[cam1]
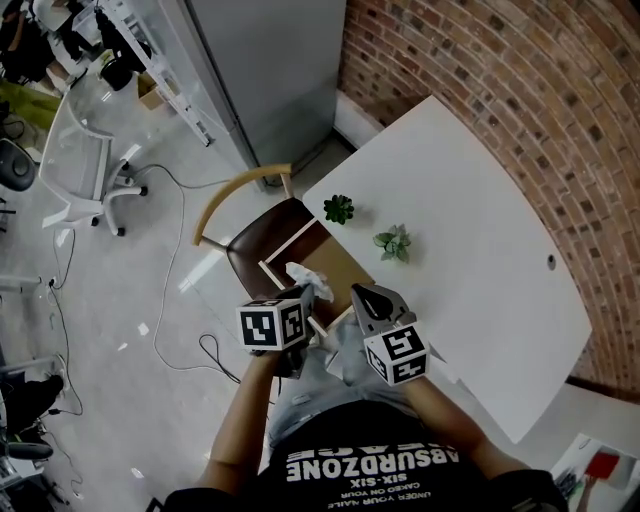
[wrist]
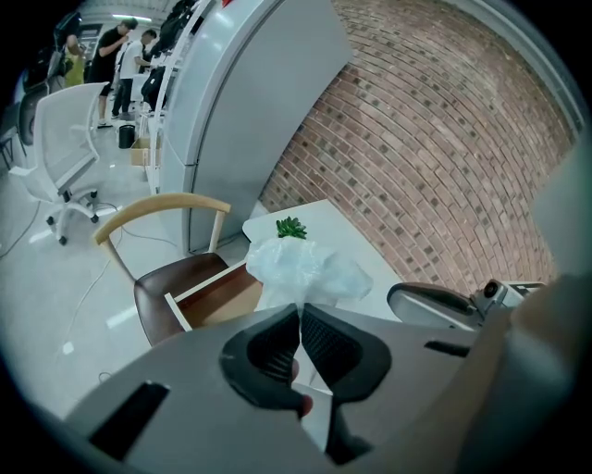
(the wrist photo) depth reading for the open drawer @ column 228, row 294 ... 42.8 cm.
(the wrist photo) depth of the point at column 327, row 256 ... 10.5 cm.
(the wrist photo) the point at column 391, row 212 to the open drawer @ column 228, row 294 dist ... 83.3 cm.
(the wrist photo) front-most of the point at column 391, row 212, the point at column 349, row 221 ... The point at column 391, row 212.
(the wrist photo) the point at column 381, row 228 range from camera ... 70.4 cm.
